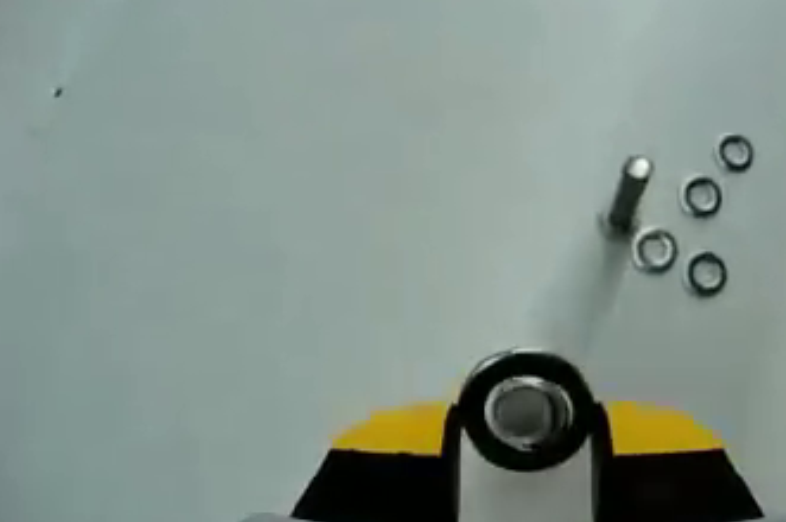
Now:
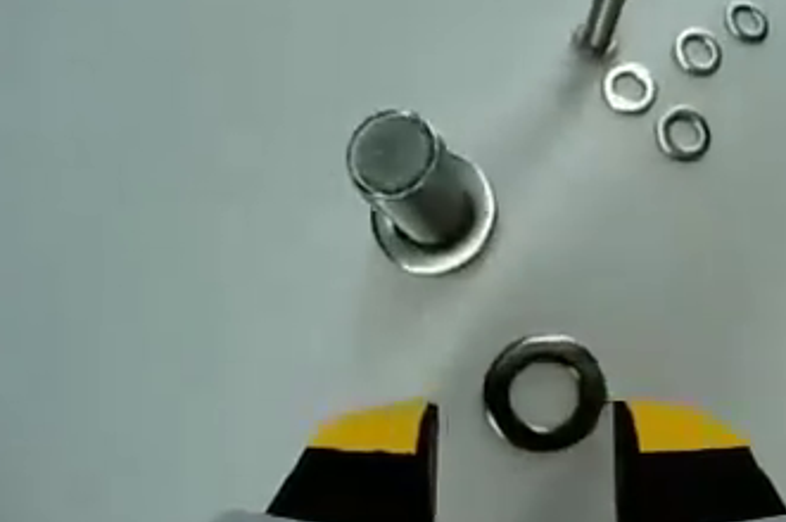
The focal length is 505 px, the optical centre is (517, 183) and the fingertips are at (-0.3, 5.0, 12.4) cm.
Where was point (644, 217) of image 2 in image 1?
[688, 348]
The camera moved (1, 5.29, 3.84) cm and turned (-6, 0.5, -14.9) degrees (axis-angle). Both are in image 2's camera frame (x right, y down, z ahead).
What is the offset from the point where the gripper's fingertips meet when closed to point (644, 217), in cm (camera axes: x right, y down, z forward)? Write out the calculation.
Match in image 1: (688, 348)
Lens distortion: too large to triangulate
Depth ~ 15.9 cm
Right of the camera = (x - centre x) * depth / focal length = (644 - 517) * 15.9 / 505 = 4.0 cm
Down from the camera = (y - centre y) * depth / focal length = (217 - 183) * 15.9 / 505 = 1.1 cm
From the fingertips = (right, down, depth) - fingertips = (4.0, 1.1, 15.9) - (-0.3, 5.0, 12.4) = (4.3, -3.9, 3.5) cm
Would closing now pinch that exact spot? no
